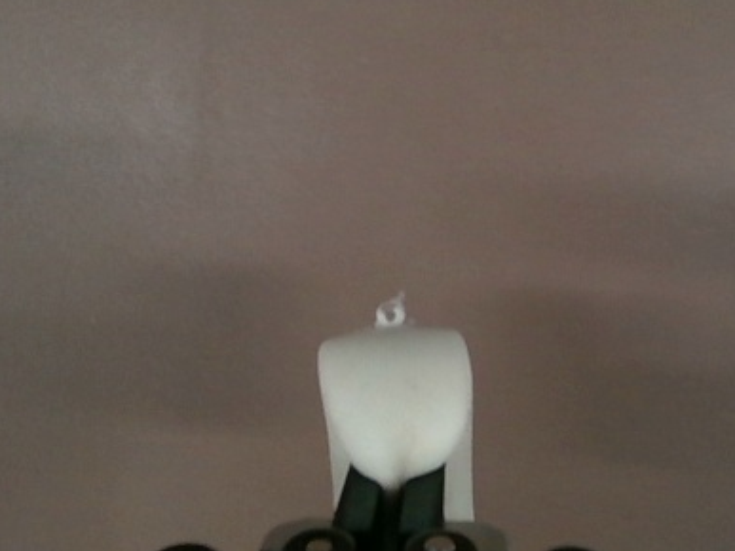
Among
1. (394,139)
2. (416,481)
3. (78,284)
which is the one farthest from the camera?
(78,284)

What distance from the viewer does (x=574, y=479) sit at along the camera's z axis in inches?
11.45

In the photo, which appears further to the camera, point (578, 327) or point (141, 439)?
point (141, 439)

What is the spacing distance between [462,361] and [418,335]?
0.040ft

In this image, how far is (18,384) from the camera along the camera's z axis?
30.9 cm

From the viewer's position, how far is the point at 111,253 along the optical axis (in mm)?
297

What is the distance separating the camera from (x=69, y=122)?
0.291 meters

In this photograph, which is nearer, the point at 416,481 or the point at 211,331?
the point at 416,481

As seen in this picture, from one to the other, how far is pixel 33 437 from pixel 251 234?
4.80 inches

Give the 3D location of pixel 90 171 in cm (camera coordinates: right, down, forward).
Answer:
(-10.6, -4.0, 29.3)

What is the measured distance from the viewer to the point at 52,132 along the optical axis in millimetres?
292

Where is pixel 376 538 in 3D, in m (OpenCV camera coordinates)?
(0.002, 0.050, 0.141)

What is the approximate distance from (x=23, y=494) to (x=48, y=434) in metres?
0.028

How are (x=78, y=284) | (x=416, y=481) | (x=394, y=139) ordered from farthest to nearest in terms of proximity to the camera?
(x=78, y=284)
(x=394, y=139)
(x=416, y=481)

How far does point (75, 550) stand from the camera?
31.7cm

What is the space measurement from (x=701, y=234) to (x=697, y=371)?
0.054 m

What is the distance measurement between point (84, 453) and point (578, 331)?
203 mm

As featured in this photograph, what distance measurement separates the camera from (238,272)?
0.960 ft

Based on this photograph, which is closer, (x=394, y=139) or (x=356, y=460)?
(x=356, y=460)

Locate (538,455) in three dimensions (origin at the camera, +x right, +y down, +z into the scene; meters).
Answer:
(0.068, 0.071, 0.291)

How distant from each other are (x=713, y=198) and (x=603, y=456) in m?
0.110

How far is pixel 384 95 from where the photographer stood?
0.277 m

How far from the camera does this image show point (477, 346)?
287 millimetres
